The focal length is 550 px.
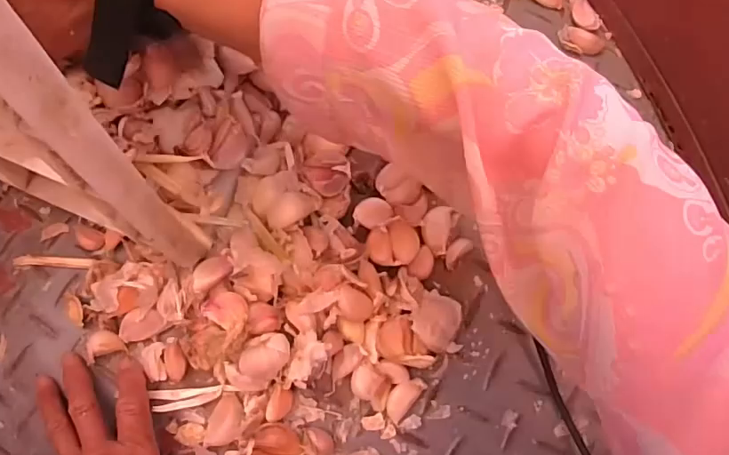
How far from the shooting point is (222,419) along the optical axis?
0.303m

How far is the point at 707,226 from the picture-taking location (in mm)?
164

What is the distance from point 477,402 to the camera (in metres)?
0.332

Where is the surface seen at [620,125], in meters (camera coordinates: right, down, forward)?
(0.093, -0.032, 0.179)

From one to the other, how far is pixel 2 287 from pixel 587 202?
35.7 cm

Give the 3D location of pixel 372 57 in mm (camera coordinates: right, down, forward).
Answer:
(4, -60, 192)

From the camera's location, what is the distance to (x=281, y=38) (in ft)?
0.652

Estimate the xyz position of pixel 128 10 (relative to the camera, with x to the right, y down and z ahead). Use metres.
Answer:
(-0.097, -0.090, 0.201)

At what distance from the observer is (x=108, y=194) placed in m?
0.187

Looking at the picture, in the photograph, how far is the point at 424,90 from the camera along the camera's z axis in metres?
0.192

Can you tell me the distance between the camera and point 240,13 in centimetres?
20.6

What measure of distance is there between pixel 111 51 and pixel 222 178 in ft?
0.417

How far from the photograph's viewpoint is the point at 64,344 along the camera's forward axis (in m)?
0.312

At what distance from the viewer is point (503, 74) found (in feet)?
0.614
